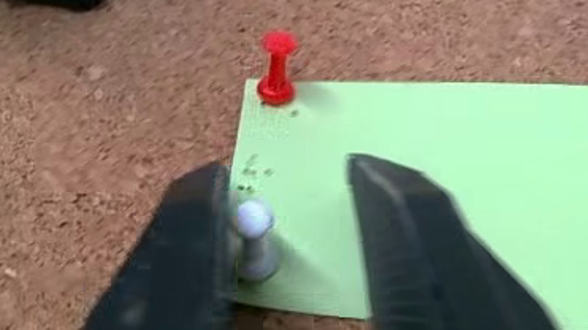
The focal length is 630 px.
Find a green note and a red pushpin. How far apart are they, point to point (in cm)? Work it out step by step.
Green note: pixel (563, 176), depth ≈ 10.5 cm
Red pushpin: pixel (274, 89), depth ≈ 12.3 cm
Difference in the image plane ≈ 5.0 cm
Depth difference = 12.3 − 10.5 = 1.8 cm
Total distance = √(difference in the image plane² + depth difference²) = √(5.0² + 1.8²) = 5.3 cm
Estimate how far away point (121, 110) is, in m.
0.128
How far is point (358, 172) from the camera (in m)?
0.098
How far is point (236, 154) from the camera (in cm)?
11.6
